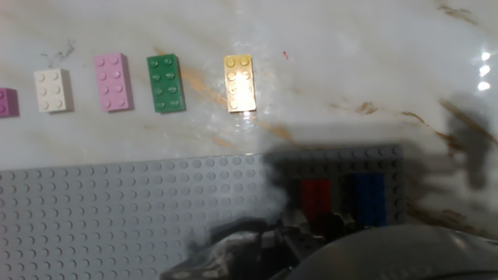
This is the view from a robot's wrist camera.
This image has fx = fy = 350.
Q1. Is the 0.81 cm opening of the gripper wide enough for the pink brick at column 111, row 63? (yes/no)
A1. No

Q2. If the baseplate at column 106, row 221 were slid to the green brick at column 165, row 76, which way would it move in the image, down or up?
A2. Up

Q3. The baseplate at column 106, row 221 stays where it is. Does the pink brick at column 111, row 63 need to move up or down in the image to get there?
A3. Down

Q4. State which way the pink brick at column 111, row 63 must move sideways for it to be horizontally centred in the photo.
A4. Right

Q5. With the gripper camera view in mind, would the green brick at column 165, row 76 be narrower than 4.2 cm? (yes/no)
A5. Yes

